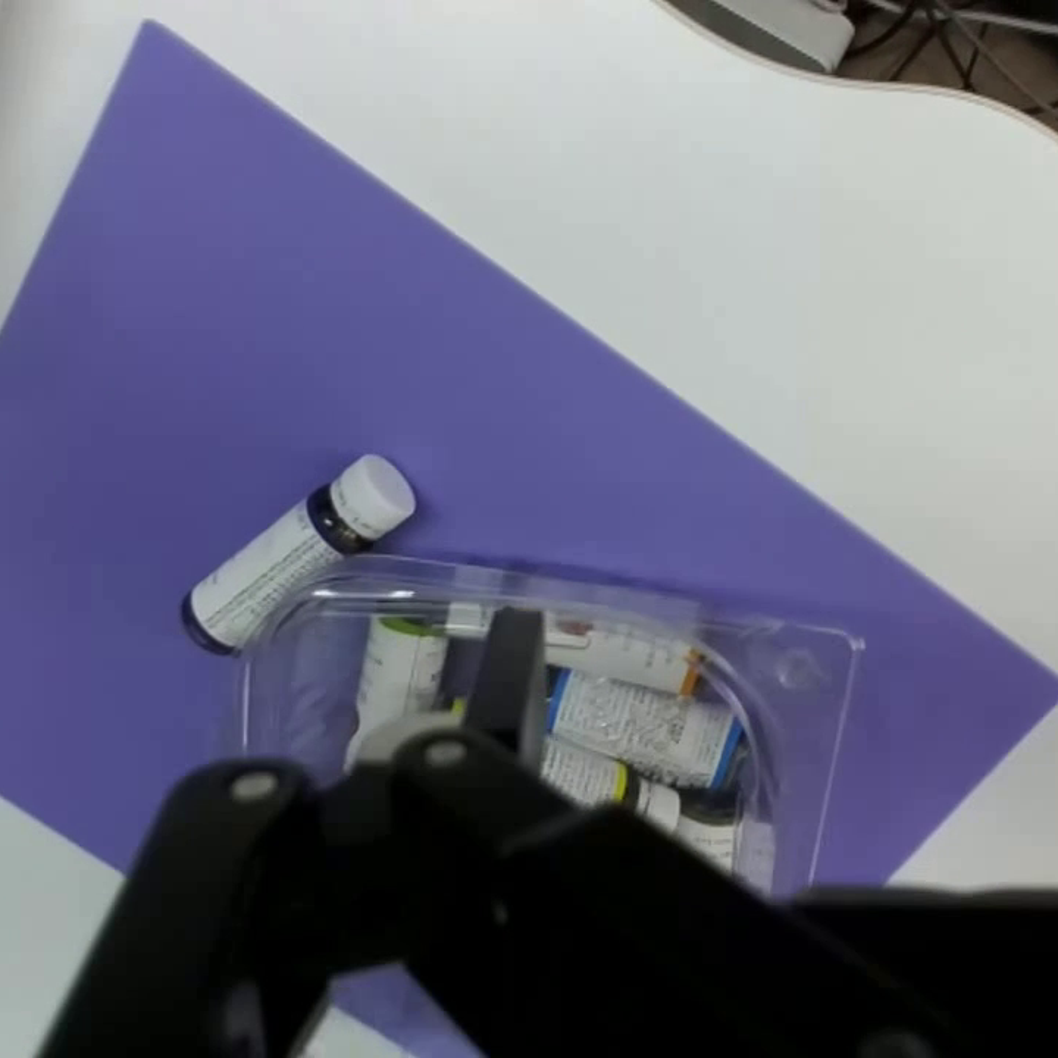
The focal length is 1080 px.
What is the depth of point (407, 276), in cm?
30.8
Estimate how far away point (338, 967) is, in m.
0.115
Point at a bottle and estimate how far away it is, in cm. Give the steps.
Location: (360, 504)
Opposite edges: (189, 636), (400, 474)
Size in pixels = sqrt((400 - 189)**2 + (636 - 474)**2) = 266 px
Real size ~ 8.1 cm
Distance from the camera = focal length * real size / size in pixels = 1080 * 8.1 / 266 = 32.9 cm
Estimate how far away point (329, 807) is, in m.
0.113
